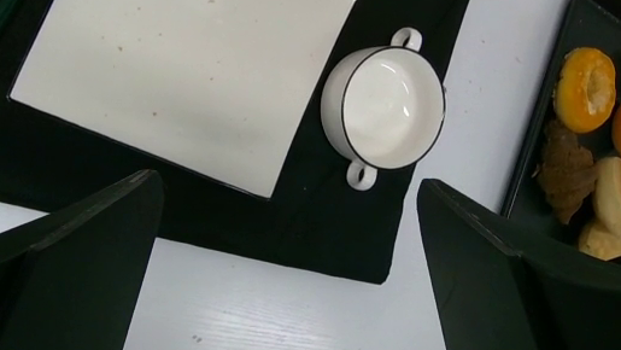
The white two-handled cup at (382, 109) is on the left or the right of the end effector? Hmm, right.
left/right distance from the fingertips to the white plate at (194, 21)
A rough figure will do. Estimate: 8 centimeters to the left.
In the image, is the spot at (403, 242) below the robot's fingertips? Yes.
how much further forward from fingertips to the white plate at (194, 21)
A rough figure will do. Roughly 22 centimeters ahead of the tips.
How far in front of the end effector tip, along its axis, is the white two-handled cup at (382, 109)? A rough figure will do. Something like 22 centimeters.
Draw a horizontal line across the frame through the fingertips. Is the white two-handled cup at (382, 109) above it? Yes.
